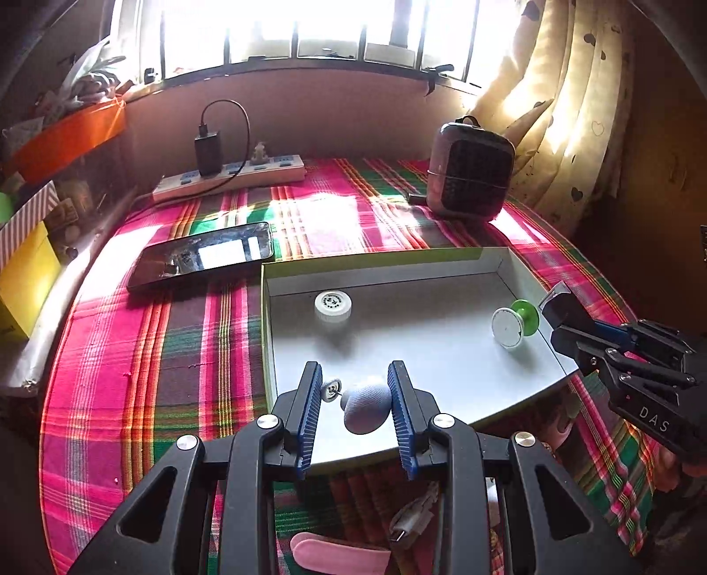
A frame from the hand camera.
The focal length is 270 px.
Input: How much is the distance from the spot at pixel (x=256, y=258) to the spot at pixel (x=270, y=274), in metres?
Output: 0.046 metres.
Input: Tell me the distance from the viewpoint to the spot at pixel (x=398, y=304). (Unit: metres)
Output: 0.227 metres.
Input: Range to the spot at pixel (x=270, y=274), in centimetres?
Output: 20.4 centimetres.
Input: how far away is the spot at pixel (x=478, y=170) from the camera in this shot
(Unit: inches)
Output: 11.6 inches.
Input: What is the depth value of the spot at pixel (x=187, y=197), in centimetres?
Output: 35.0 centimetres.
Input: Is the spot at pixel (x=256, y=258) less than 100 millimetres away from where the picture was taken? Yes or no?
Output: No.
